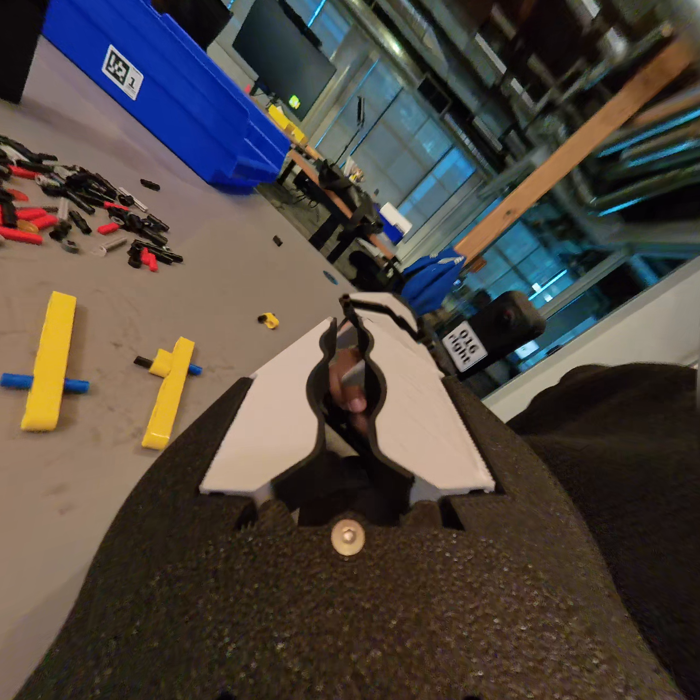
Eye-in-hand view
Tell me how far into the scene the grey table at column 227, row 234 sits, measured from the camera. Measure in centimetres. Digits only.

32.9

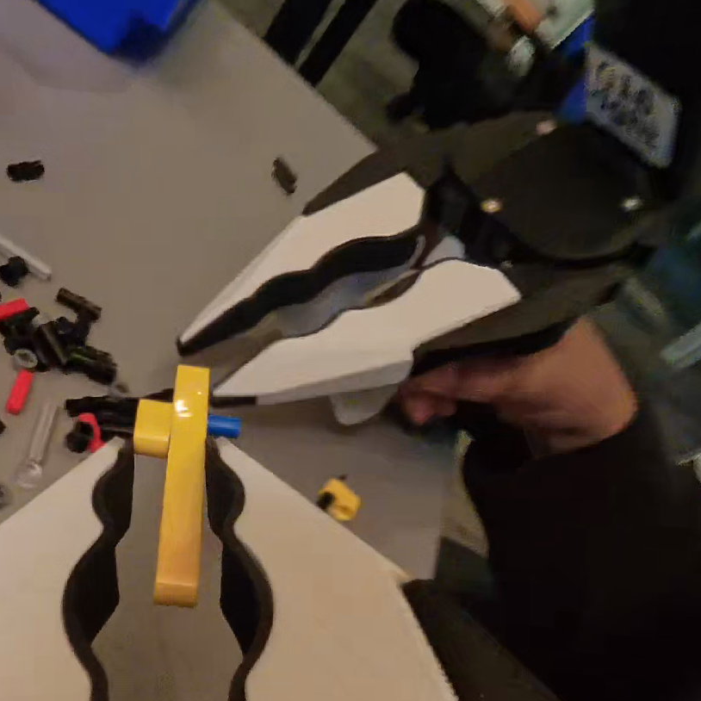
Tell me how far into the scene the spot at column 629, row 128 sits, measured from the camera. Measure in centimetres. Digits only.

27.7

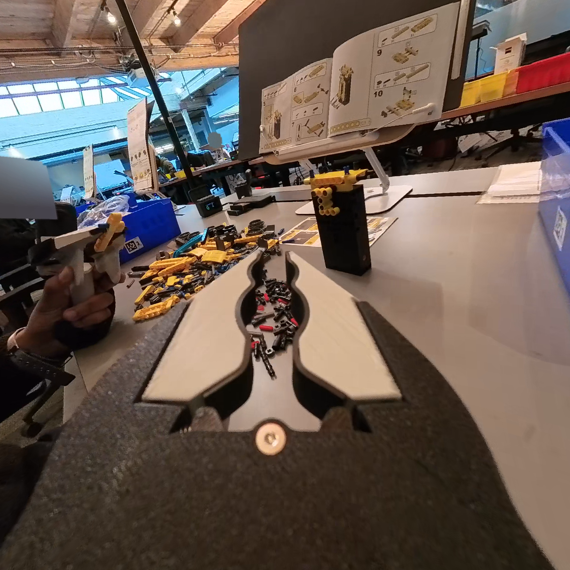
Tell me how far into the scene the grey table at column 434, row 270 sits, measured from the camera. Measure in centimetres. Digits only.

28.9

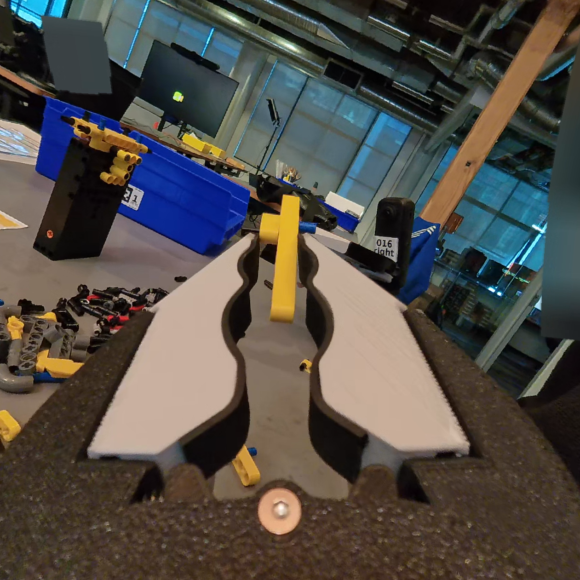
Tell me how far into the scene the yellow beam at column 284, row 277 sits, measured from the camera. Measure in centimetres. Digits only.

14.4

